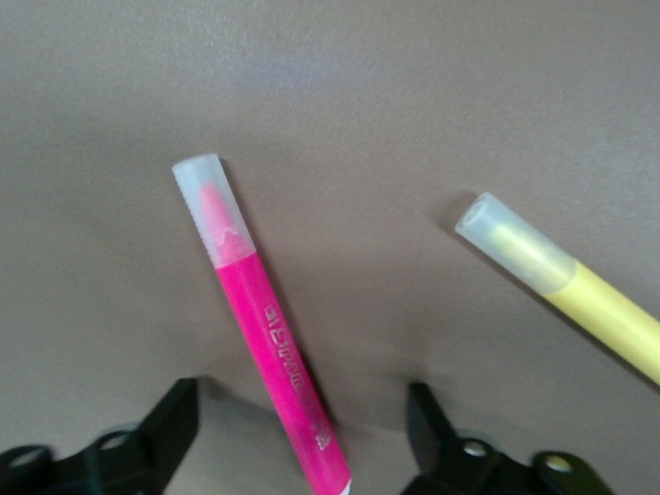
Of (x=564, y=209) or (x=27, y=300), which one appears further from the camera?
(x=27, y=300)

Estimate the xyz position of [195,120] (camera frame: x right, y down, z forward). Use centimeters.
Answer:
(-4.6, -4.3, 13.4)

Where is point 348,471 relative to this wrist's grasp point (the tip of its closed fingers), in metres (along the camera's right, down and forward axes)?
(0.016, 0.022, -0.019)

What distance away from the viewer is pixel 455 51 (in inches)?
4.81

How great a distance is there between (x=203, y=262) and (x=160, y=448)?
0.198ft

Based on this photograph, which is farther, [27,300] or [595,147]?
[27,300]

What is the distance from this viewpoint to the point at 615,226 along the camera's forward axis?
0.128 metres

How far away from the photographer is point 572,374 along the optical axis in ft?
0.455

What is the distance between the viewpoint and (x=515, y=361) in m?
0.140

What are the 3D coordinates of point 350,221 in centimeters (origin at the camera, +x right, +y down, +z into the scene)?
(0.6, -0.9, 13.5)

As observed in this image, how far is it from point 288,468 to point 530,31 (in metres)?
0.175

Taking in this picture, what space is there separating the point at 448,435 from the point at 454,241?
60 mm

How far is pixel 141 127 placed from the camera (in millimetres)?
136

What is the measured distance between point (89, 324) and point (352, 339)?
0.101 meters

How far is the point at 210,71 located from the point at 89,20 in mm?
44

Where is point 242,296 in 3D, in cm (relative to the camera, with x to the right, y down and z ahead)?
(-3.0, 1.6, 13.1)

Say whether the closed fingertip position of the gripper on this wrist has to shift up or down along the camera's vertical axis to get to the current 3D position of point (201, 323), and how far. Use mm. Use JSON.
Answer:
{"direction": "up", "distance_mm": 32}

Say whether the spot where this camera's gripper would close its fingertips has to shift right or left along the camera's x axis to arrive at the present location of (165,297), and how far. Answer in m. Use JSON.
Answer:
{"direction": "left", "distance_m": 0.051}

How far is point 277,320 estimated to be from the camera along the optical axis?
0.447 ft

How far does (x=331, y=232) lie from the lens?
0.137 meters

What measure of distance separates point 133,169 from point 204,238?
38 millimetres

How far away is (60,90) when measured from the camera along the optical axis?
0.446 feet

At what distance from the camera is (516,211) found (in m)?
0.129

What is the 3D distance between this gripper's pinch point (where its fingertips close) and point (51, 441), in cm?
10.8
